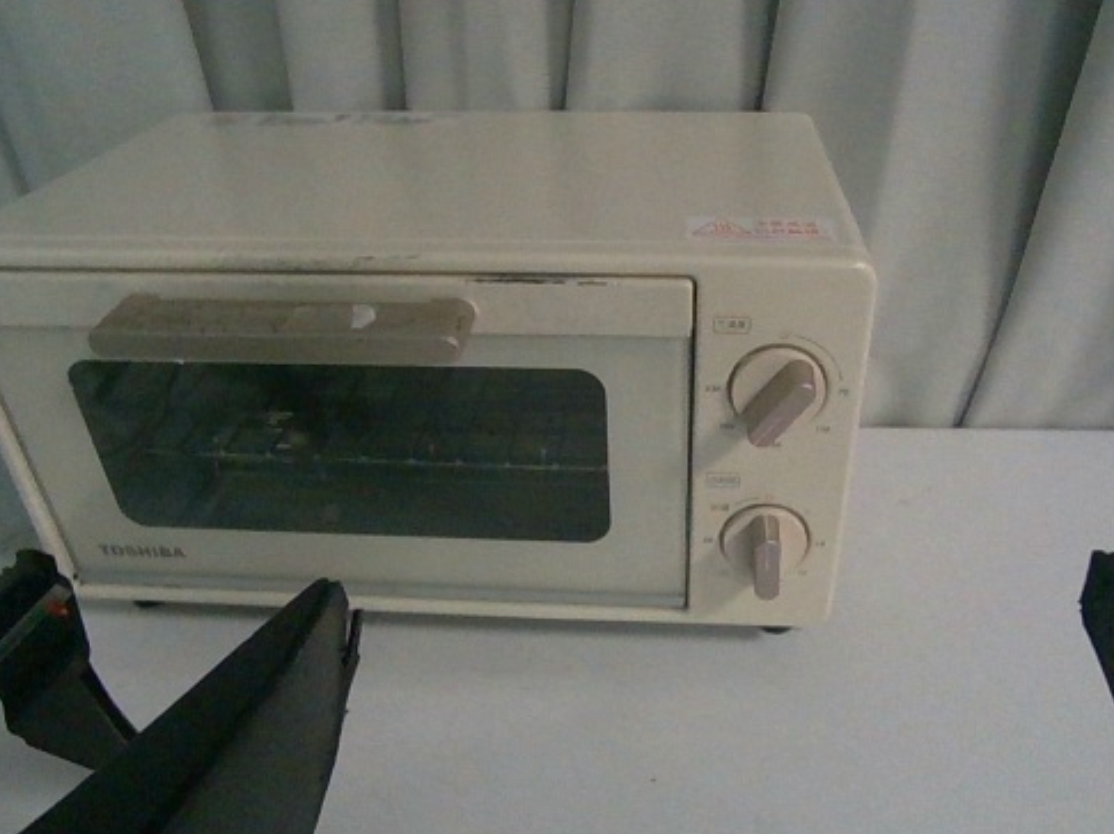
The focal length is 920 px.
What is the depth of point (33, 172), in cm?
51.5
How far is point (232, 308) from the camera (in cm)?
32.8
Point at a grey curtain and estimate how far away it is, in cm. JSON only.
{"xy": [1018, 49], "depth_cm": 46.8}
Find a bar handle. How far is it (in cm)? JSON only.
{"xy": [285, 326], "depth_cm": 31.7}
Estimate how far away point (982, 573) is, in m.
0.483
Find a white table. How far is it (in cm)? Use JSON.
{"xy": [947, 741], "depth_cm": 39.3}
